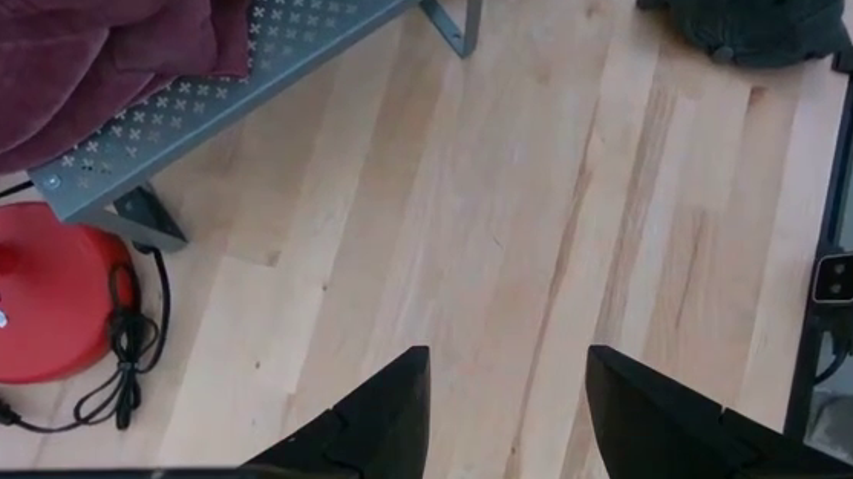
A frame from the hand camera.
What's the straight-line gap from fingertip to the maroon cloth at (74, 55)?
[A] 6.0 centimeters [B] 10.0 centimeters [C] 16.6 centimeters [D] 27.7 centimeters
D
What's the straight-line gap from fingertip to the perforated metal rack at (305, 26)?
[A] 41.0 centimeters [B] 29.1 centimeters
B
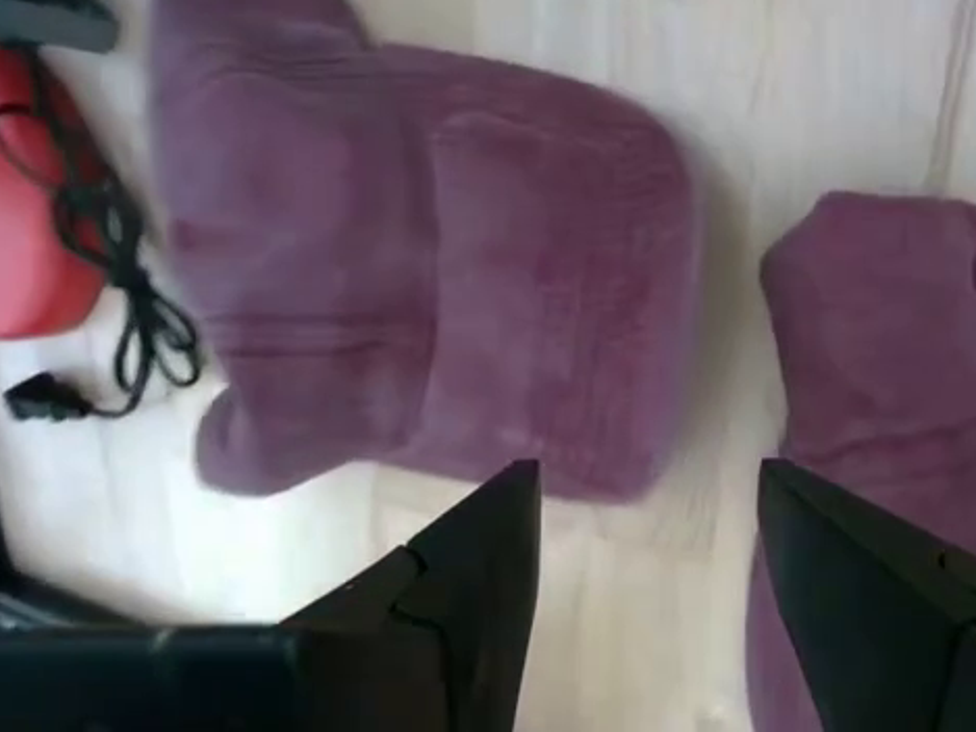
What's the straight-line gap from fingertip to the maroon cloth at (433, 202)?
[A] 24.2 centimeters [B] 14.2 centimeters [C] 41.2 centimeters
B
